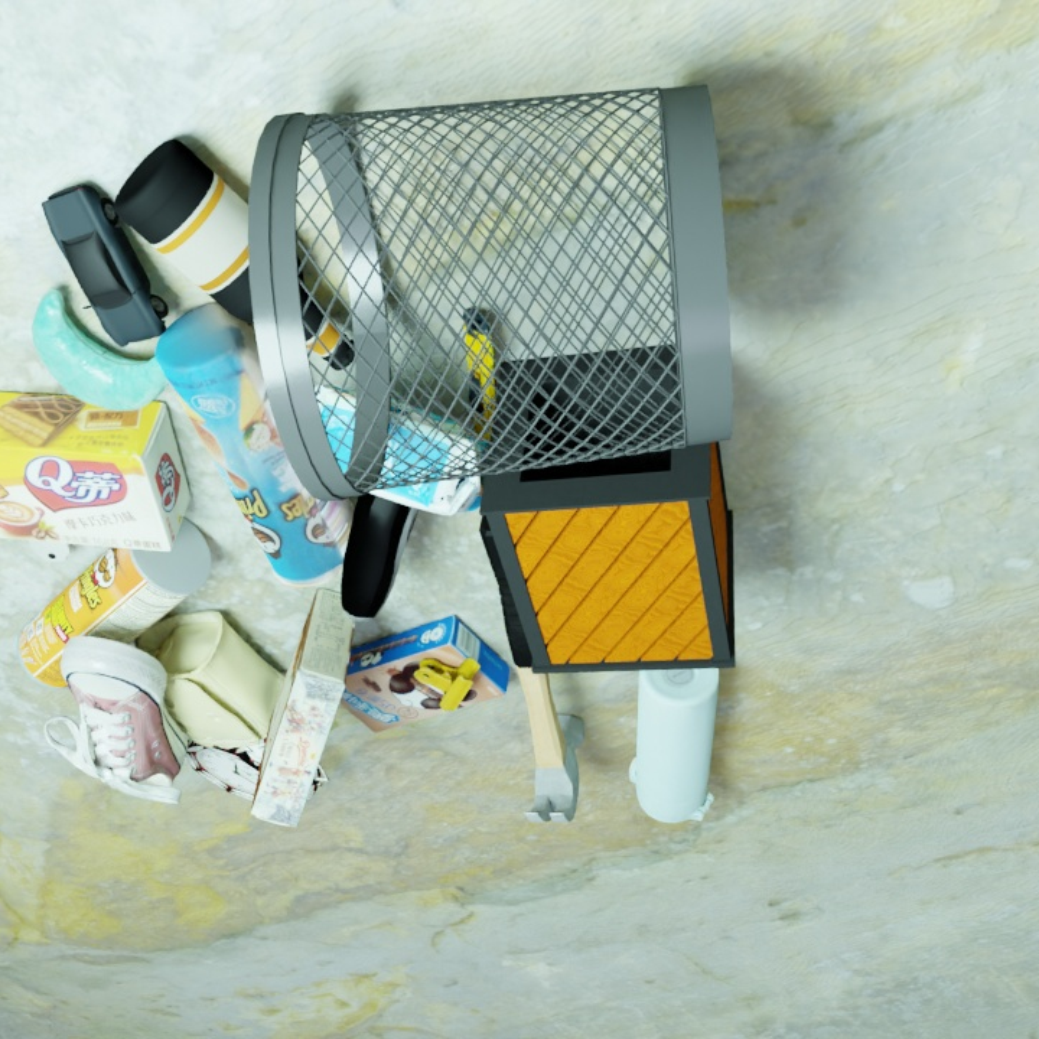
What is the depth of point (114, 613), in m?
1.100
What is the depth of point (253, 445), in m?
0.921
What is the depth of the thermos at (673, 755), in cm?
116.6
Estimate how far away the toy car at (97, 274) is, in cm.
86.9
